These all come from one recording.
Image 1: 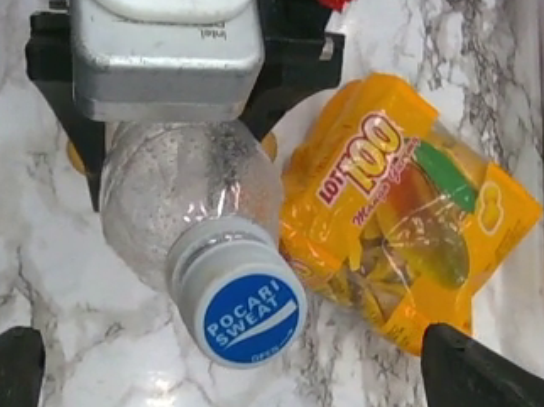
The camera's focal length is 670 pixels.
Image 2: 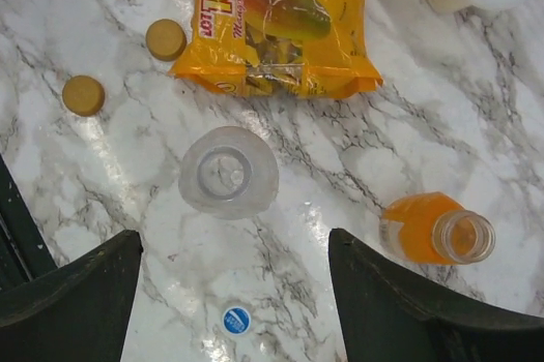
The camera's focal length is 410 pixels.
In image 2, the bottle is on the right.
